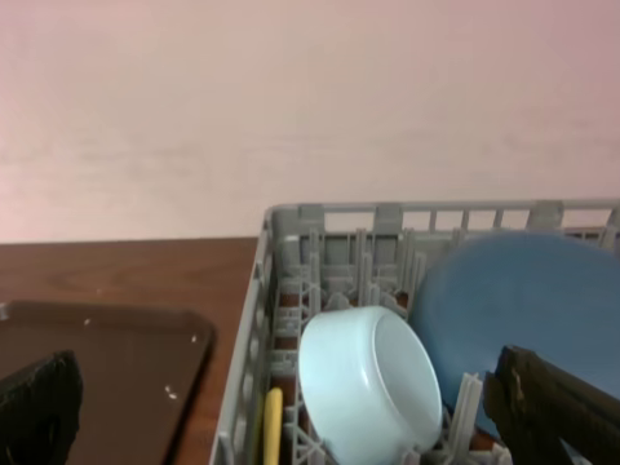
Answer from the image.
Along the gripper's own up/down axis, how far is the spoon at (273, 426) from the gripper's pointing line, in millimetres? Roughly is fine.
202 mm down
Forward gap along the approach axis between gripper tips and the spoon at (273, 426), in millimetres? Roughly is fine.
160 mm
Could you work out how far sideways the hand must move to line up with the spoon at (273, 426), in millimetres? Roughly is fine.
6 mm left
